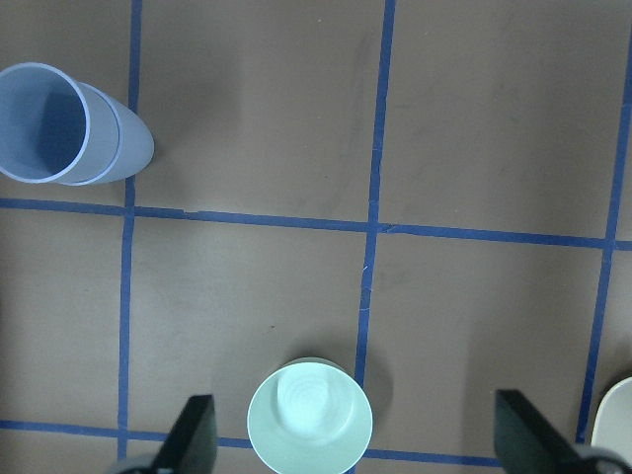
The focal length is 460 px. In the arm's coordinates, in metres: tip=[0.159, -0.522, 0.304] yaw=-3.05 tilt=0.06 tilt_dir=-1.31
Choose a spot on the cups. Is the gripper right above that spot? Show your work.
Cups: pixel (70, 123)
Spot straight below the gripper: (336, 283)
Error right in the picture ≈ -0.226 m
Error up in the picture ≈ 0.151 m
Picture right, in the arm's axes = (cos(yaw), sin(yaw)) = (cos(-3.05), sin(-3.05)) = (-0.996, -0.091)
Picture up, in the arm's axes = (-sin(yaw), cos(yaw)) = (0.091, -0.996)
Move = error right · picture right + error up · picture up = -0.226 · (-0.996, -0.091) + 0.151 · (0.091, -0.996) = (0.239, -0.130) m
Goal = tip + move = (0.159, -0.522) + (0.239, -0.130) = (0.398, -0.652) m
Distance to move = √(0.239² + (-0.130)²) = 0.272 m
Lined up (within 0.02 m)? 0.272 ≥ 0.02, so no
